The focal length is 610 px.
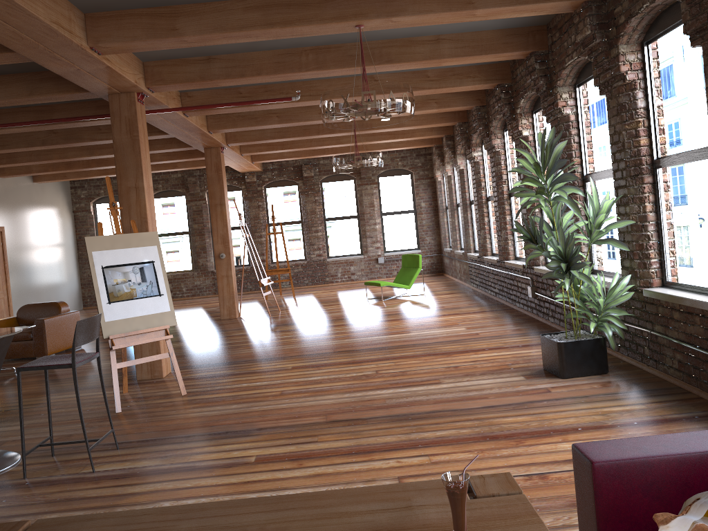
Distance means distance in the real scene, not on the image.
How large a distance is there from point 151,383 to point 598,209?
467 cm

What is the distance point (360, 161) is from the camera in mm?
9187

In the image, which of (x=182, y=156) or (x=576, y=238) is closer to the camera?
(x=576, y=238)

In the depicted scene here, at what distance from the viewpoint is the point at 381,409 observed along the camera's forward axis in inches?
186

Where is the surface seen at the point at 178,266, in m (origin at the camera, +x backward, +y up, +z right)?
(-15.95, -0.76, -4.58)

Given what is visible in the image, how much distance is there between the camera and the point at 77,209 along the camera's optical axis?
51.5 feet

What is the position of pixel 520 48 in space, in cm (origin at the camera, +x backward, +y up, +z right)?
(-658, 202, 179)

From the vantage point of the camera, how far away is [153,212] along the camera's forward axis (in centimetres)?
678

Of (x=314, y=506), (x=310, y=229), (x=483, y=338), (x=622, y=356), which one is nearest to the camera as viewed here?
(x=314, y=506)

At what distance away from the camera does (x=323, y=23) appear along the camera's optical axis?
5092 mm

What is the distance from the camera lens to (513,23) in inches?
253

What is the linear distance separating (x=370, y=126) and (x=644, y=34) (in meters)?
2.37

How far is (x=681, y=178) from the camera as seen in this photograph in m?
4.64

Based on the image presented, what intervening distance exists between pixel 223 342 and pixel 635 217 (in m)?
5.62

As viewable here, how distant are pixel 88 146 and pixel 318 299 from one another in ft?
17.3

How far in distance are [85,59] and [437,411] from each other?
415 centimetres

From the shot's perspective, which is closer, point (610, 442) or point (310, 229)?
point (610, 442)

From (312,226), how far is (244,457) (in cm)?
1197

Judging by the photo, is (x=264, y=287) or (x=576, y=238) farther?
(x=264, y=287)

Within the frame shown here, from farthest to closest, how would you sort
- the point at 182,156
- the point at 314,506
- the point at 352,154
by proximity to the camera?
1. the point at 182,156
2. the point at 352,154
3. the point at 314,506

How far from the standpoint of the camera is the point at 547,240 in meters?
5.14

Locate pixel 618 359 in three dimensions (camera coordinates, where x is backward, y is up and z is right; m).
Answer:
(-5.53, -1.11, 2.39)

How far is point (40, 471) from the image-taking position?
4.06 meters
